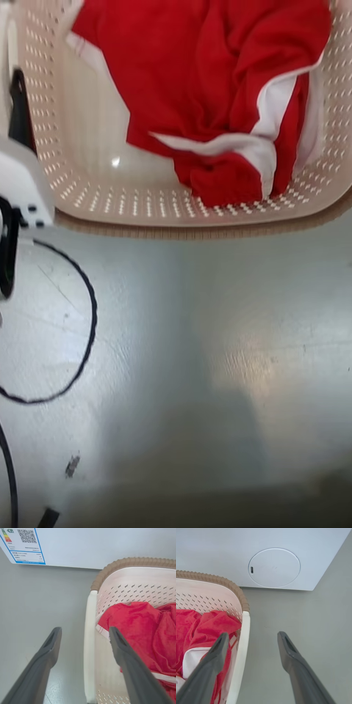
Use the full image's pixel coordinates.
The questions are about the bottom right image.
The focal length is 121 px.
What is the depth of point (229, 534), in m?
0.198
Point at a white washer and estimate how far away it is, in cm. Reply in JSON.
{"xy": [191, 545], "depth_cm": 22.8}
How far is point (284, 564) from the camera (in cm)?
24.4
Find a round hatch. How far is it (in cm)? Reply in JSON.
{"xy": [274, 568], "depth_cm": 25.6}
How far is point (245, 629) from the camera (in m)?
0.136
